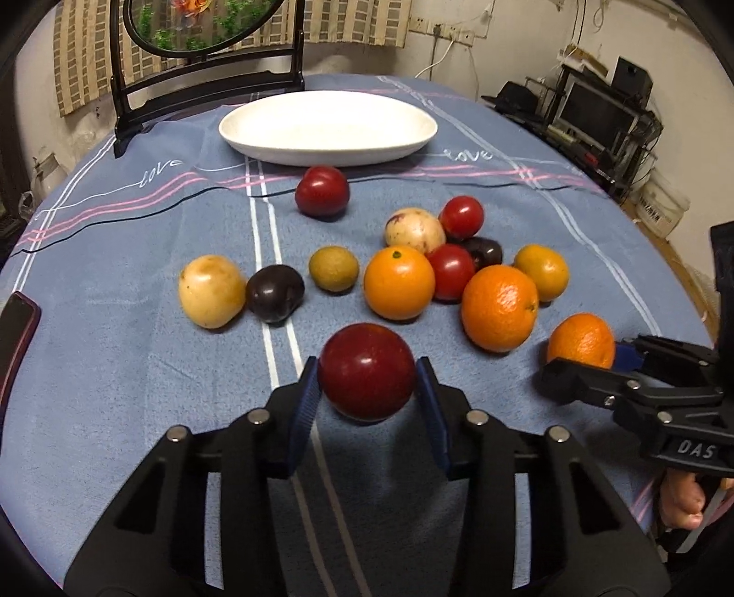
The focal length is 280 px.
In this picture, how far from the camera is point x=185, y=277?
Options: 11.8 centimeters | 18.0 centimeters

11.8 centimeters

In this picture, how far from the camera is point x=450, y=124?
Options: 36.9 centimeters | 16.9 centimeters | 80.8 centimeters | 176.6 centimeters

36.9 centimeters

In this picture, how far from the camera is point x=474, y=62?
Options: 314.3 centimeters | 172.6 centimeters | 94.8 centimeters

94.8 centimeters

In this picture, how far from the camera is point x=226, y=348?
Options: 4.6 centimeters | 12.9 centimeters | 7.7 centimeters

12.9 centimeters

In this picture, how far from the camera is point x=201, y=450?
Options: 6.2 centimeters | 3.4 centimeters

6.2 centimeters

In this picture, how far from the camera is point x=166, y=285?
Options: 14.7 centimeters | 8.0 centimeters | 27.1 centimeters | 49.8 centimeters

14.7 centimeters

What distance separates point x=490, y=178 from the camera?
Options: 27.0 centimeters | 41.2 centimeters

27.0 centimeters

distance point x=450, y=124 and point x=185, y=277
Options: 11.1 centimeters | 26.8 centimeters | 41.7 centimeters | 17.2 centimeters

41.7 centimeters

